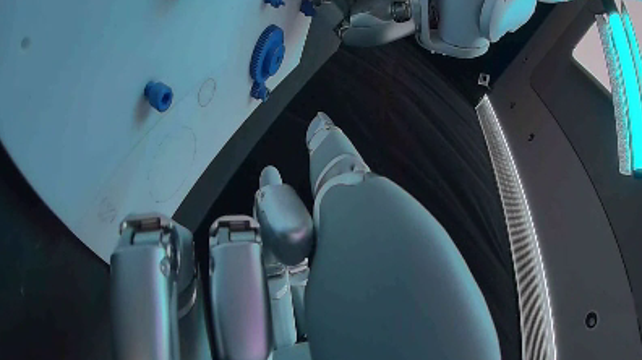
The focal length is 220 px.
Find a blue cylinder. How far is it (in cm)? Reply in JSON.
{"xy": [159, 98], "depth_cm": 9.5}
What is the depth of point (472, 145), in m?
1.808
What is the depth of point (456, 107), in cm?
203.7
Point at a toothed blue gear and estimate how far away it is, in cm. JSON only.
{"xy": [268, 54], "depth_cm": 23.1}
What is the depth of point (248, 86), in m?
0.253
